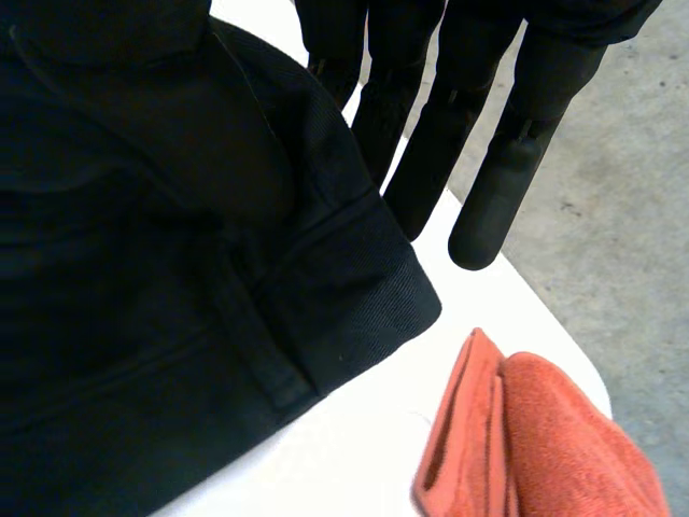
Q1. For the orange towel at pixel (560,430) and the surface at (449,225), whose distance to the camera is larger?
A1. surface at (449,225)

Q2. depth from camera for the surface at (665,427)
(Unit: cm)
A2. 59.4

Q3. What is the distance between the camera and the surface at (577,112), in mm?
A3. 520

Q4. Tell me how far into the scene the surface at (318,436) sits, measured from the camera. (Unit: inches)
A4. 8.6

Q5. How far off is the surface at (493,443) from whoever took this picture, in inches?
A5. 11.3

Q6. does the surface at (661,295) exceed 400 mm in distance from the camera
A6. Yes.

